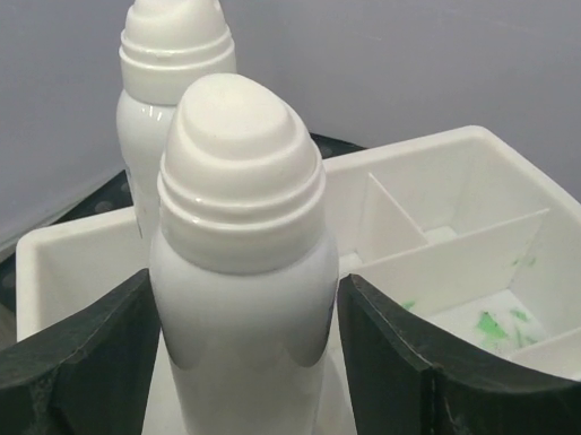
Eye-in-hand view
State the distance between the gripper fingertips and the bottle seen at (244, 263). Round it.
5 centimeters.

